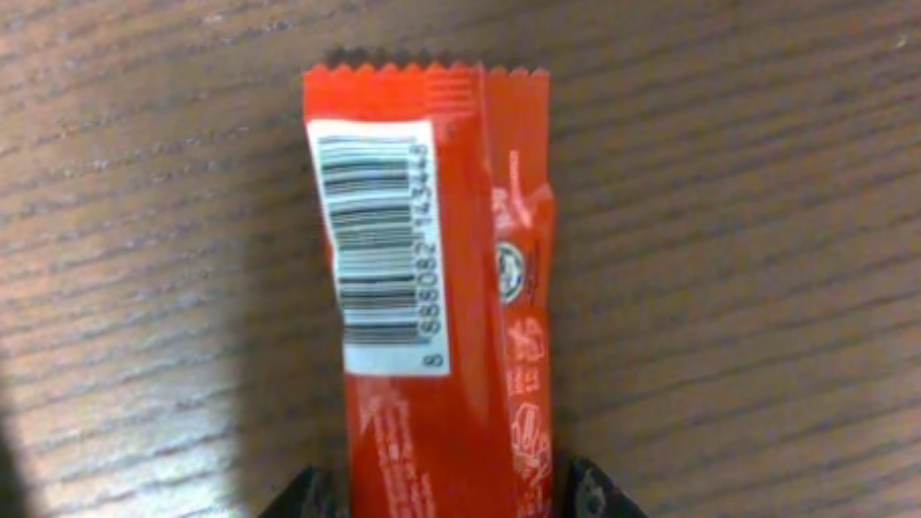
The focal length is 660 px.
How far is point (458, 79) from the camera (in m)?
0.08
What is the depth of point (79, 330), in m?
0.10
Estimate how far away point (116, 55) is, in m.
0.09
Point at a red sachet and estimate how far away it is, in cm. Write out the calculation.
Location: (430, 134)
Edges: (344, 361), (548, 351)
Apparent size = sqrt((548 - 344)**2 + (361 - 351)**2) = 204 px
True size ~ 2.7 cm
Depth = focal length * true size / apparent size = 660 * 2.7 / 204 = 8.7 cm
